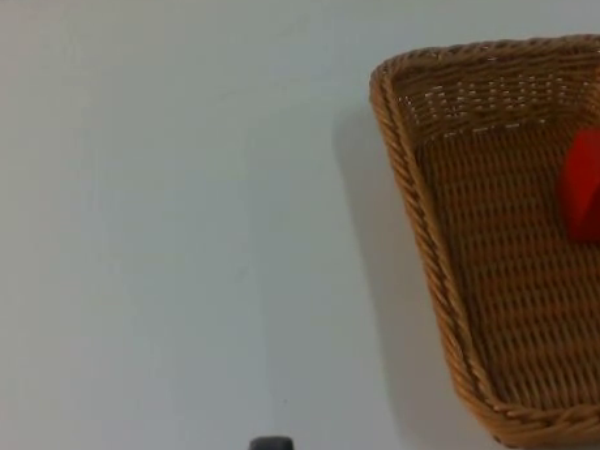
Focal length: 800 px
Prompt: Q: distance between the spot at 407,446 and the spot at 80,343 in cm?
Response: 20.5

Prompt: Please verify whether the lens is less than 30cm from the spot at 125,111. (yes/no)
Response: no

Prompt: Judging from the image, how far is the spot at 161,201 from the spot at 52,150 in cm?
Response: 10.3

